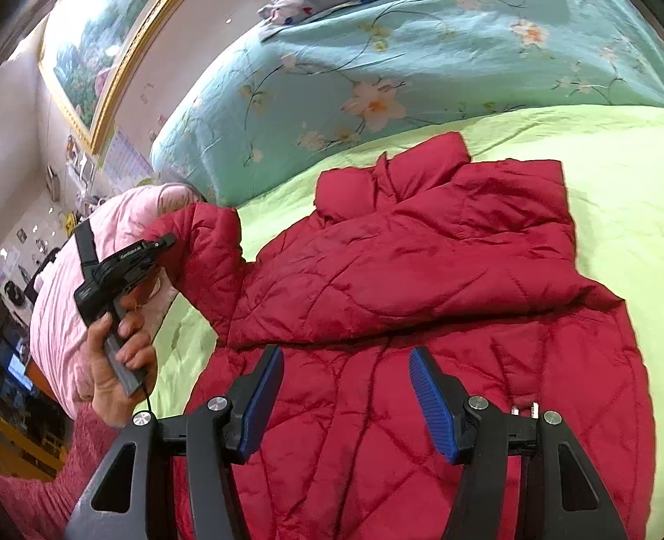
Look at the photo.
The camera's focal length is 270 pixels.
1. Range to the sleeve cuff at (172,225)?
The sleeve cuff at (172,225) sits about 31.3 cm away.
2. Please compute the straight-line distance between the sleeve cuff at (172,225) and the point at (297,494).
Estimated: 33.7 cm.
3. How far away does the folded teal floral quilt at (382,65) sit from the point where this was shot?
It's about 34.3 cm away.
4. The point at (297,494) and the point at (222,427): which of them is farther from the lens?
The point at (297,494) is the farther one.
5. What is the depth value of the point at (562,189)?
Maybe 18.5 cm.
